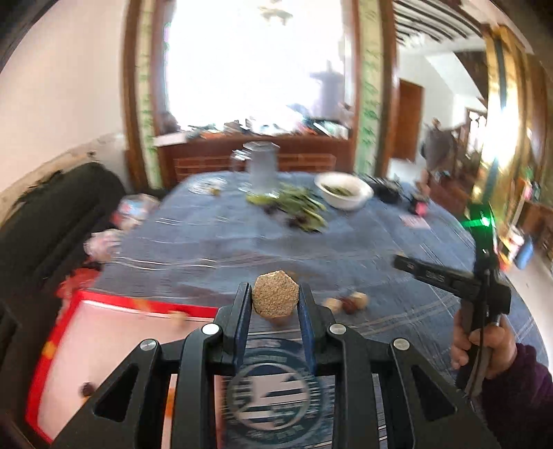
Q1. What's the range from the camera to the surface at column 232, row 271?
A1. 13.6 in.

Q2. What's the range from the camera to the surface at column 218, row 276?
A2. 13.2 in.

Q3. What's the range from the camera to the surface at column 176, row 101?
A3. 45.1 in.

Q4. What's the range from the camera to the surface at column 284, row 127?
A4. 45.7 in.

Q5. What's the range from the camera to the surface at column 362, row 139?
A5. 48.5 in.

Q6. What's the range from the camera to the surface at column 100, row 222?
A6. 33.1 in.

